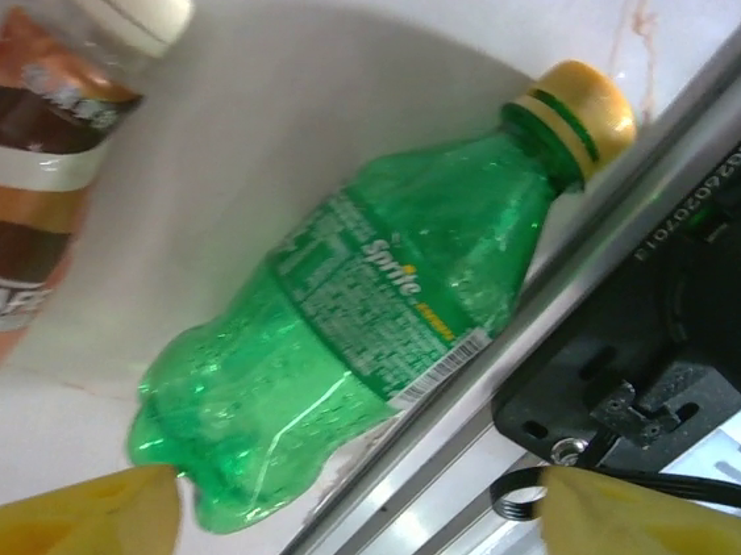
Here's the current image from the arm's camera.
**Question:** In a mirrored, selfie-style preview of this shot, which way from the metal rail at (621, 224) is the green bottle at (371, 336): left or right?
**Answer:** right

**Question:** To set a cup at the far left of the pair in the image, next to which object should it go, the brown bottle at (9, 191) or the metal rail at (621, 224)?
**Answer:** the brown bottle

**Question:** If a line-scan sensor read this frame column by column starting from the right edge, which would it capture first, the green bottle at (371, 336) or the brown bottle at (9, 191)?
**Answer:** the green bottle

**Question:** Which of the brown bottle at (9, 191) or the green bottle at (371, 336) has the larger y coordinate if y increases downward in the image?
**Answer:** the green bottle

